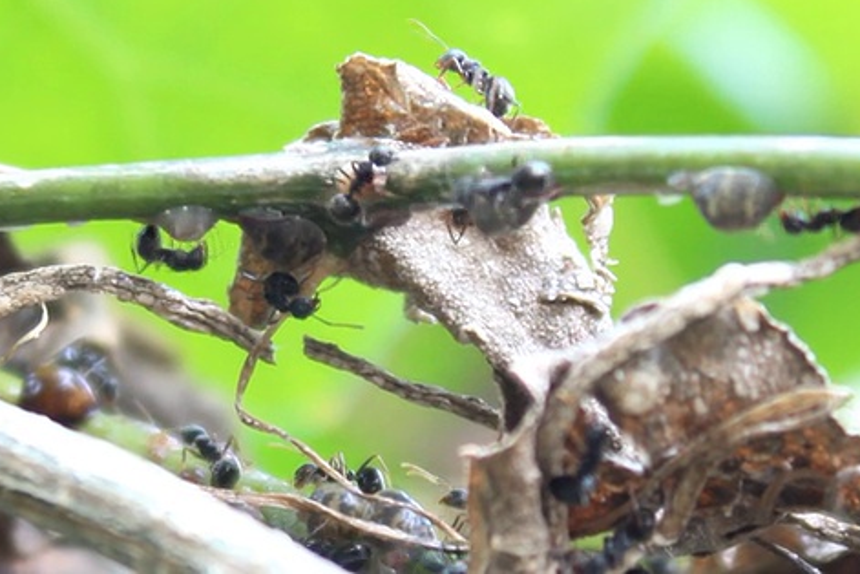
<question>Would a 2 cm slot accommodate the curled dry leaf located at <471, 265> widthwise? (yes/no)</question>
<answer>Yes.</answer>
